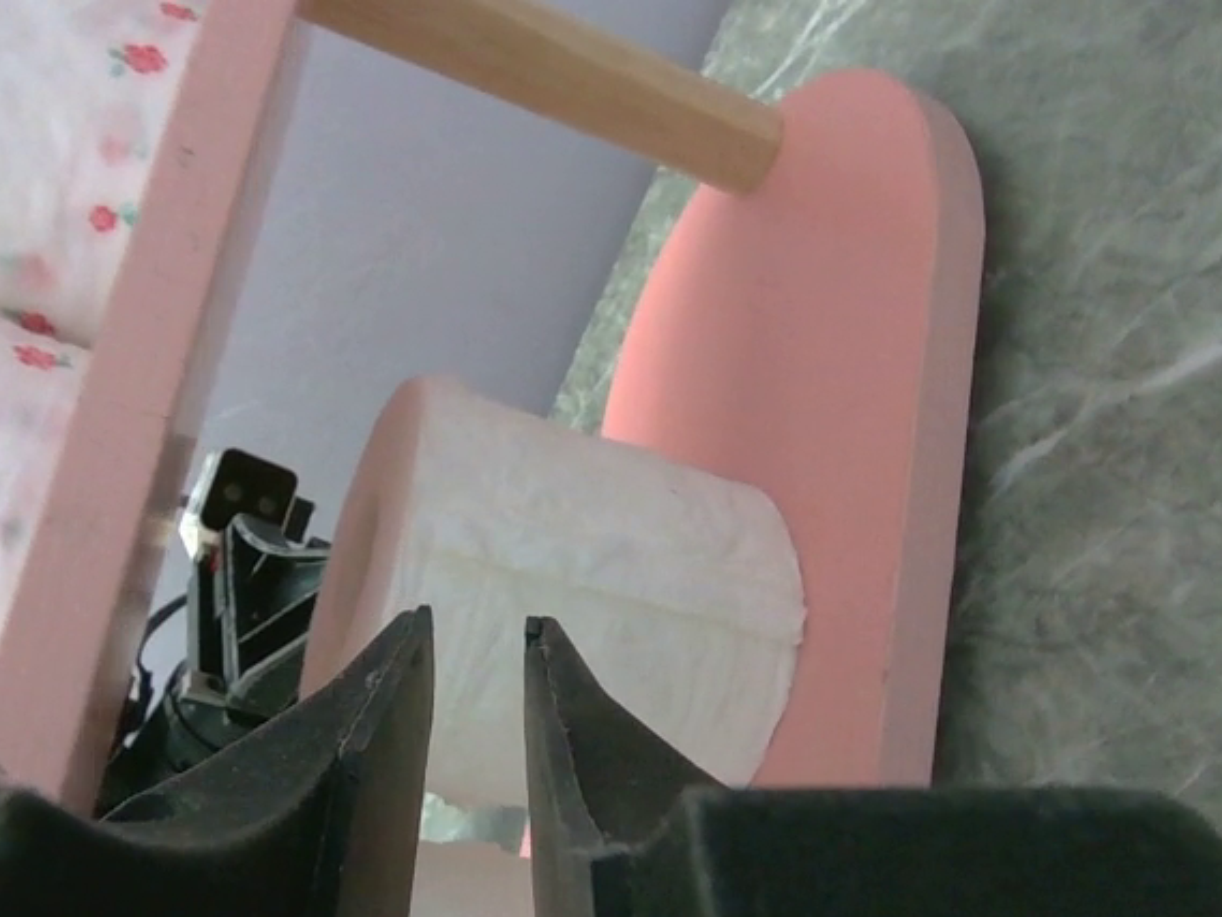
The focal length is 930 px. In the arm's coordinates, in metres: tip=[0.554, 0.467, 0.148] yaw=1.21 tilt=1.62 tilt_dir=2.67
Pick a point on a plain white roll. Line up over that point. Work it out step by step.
Plain white roll: pixel (510, 520)
Going straight down, the gripper lands at: (1062, 792)
Error right in the image ≈ -0.022 m
Error up in the image ≈ 0.053 m
Image right, in the arm's axes = (cos(yaw), sin(yaw)) = (cos(1.21), sin(1.21)) = (0.353, 0.936)
Image up, in the arm's axes = (-sin(yaw), cos(yaw)) = (-0.936, 0.353)
Move = error right · image right + error up · image up = -0.022 · (0.353, 0.936) + 0.053 · (-0.936, 0.353) = (-0.057, -0.002) m
New position = tip + move = (0.554, 0.467) + (-0.057, -0.002) = (0.497, 0.465) m
Length of the move = √((-0.057)² + (-0.002)²) = 0.057 m
Lined up to begin with (within 0.02 m)? 0.057 ≥ 0.02, so no
